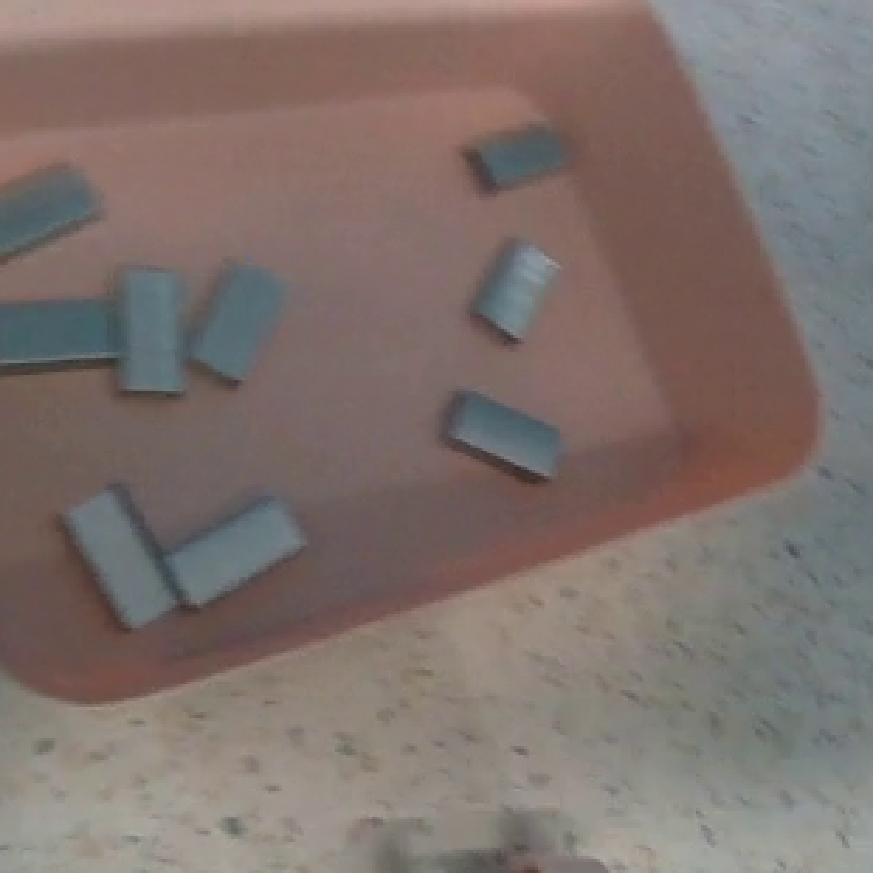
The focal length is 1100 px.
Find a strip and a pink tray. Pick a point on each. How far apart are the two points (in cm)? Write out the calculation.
Strip: pixel (502, 435), depth ≈ 24.8 cm
Pink tray: pixel (277, 116), depth ≈ 25.6 cm
Gap in the image plane ≈ 9.1 cm
Depth gap = 25.6 − 24.8 = 0.8 cm
Straight-line distance = √(gap in the image plane² + depth gap²) = √(9.1² + 0.8²) = 9.1 cm
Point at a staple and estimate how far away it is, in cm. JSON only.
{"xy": [46, 204], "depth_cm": 22.5}
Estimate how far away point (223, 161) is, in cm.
24.7
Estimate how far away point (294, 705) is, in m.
0.219
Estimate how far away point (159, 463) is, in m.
0.221
